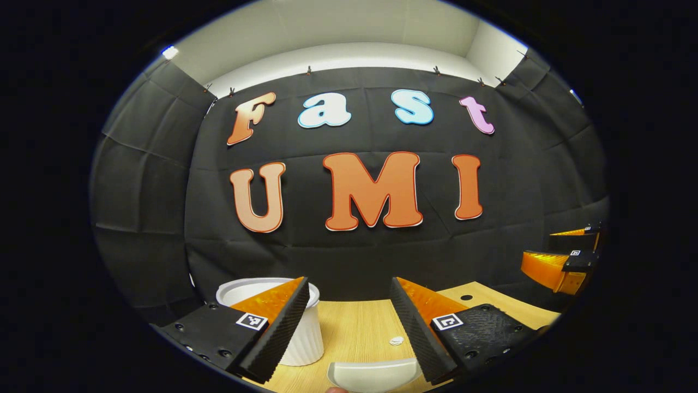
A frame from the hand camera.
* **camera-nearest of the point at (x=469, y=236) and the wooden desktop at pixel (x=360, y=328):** The wooden desktop at pixel (x=360, y=328)
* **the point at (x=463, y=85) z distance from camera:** 55.0 centimeters
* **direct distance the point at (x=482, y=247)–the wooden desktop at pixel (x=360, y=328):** 57.0 centimeters
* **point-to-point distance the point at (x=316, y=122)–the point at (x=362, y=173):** 27.7 centimeters
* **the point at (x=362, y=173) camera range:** 53.7 centimeters
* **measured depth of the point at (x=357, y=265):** 53.7 centimeters
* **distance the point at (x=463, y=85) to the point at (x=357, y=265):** 106.1 centimeters
